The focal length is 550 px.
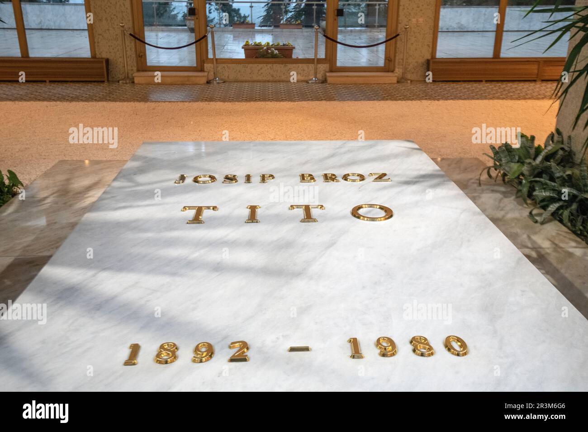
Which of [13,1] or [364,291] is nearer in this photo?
[364,291]

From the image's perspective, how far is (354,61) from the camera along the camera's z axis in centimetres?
1045

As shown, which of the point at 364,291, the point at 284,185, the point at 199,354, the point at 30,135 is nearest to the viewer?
the point at 199,354

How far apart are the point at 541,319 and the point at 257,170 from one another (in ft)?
6.44

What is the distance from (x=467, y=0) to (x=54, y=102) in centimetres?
742

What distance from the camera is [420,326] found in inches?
72.9

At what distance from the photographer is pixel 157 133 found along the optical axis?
21.1ft

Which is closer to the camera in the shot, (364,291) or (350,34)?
(364,291)

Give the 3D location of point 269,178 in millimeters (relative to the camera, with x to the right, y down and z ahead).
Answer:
(-141, -217, 3225)

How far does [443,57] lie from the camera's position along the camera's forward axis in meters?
10.5

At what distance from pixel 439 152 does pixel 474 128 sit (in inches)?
49.7

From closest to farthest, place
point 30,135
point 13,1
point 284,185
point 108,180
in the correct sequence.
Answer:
point 284,185 < point 108,180 < point 30,135 < point 13,1

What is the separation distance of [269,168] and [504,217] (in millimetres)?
1866

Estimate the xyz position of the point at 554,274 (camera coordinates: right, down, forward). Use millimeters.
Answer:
(1554, 346, 3297)

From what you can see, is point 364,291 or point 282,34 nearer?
point 364,291

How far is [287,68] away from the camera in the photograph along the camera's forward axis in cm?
1027

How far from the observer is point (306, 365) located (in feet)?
5.40

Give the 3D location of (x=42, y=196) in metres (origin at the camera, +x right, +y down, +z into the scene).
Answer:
(-2.02, -0.15, 4.45)

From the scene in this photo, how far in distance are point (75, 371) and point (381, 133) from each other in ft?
17.7

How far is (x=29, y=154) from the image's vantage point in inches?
224

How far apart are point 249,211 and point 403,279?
37.1 inches
